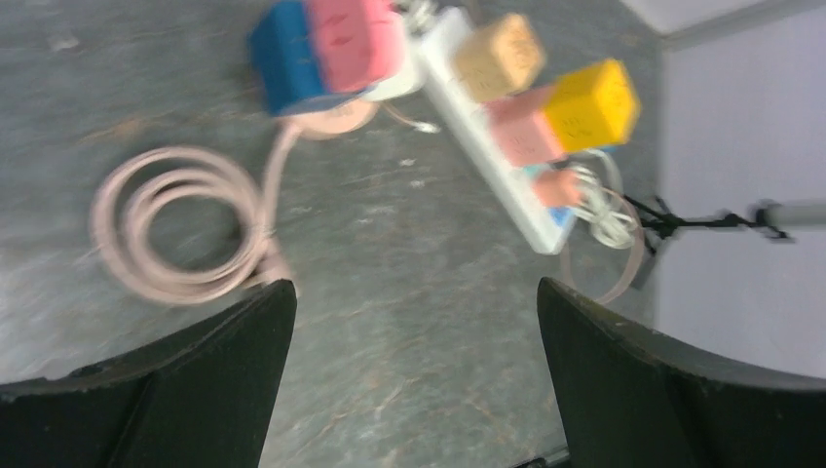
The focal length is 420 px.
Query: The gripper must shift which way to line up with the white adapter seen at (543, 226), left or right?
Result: right
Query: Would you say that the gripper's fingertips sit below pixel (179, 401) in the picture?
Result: no
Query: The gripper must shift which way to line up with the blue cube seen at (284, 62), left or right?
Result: left
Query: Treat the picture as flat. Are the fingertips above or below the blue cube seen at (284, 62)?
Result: below
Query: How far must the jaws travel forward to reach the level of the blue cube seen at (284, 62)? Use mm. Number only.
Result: 168
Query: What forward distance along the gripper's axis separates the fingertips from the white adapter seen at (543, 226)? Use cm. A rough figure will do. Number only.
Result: 25
